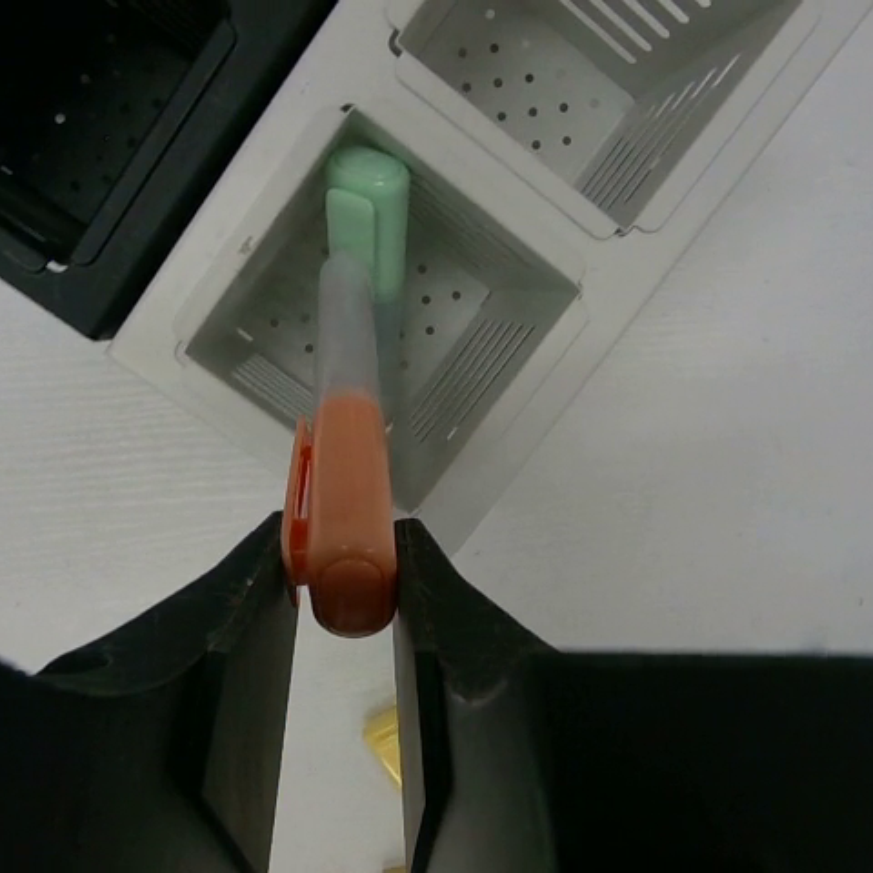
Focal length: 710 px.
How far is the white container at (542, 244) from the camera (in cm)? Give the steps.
Real size ≈ 10.4 cm
Edges: (313, 41), (648, 295)
Size in the image = √((648 − 313)² + (295 − 41)²) = 420 px
Distance = focal length × real size / size in the image = 710 × 10.4 / 420 = 17.6 cm
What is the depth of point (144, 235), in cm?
17.4
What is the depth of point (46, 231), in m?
0.19
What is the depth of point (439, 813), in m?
0.06
